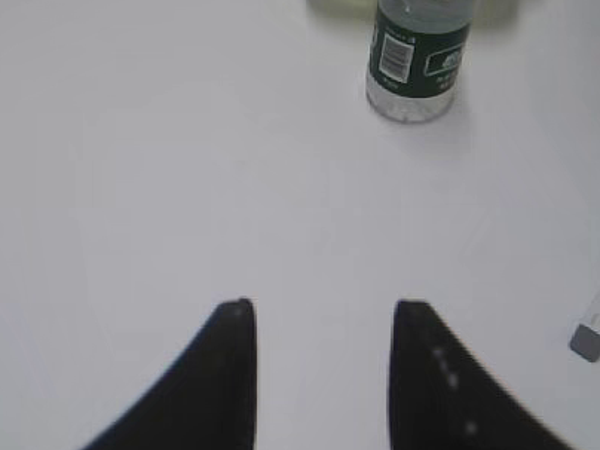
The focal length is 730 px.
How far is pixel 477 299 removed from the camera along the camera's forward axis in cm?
39.7

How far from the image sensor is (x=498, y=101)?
485 millimetres

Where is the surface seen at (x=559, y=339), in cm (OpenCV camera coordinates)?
(13.4, 5.8, 38.4)

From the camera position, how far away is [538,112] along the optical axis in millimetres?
481

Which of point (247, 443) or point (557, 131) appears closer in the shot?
point (247, 443)

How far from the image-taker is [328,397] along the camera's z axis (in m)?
0.363

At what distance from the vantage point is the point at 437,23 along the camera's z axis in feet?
1.324

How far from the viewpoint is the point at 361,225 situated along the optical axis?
0.423m

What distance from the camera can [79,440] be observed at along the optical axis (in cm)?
34.9

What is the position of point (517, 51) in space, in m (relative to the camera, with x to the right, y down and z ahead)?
(0.156, -0.125, 0.516)

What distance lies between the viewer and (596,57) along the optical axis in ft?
1.685

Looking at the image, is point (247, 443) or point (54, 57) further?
point (54, 57)

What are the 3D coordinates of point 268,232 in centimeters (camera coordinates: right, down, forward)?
(-1.8, 0.4, 41.8)

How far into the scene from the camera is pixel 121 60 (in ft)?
1.639

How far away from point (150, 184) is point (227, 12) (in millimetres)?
169

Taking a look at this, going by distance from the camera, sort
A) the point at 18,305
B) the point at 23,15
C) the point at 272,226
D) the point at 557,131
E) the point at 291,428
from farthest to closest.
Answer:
1. the point at 23,15
2. the point at 557,131
3. the point at 272,226
4. the point at 18,305
5. the point at 291,428

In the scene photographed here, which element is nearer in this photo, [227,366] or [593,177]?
[227,366]

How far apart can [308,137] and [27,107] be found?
18.2 centimetres

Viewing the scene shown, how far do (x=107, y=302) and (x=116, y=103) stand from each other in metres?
0.148

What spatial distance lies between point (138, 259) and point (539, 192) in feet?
0.783

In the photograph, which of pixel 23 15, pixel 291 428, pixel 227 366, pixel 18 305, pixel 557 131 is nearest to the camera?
pixel 227 366

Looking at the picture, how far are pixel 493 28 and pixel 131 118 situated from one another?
27.0cm

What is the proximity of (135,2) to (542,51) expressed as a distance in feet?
0.988
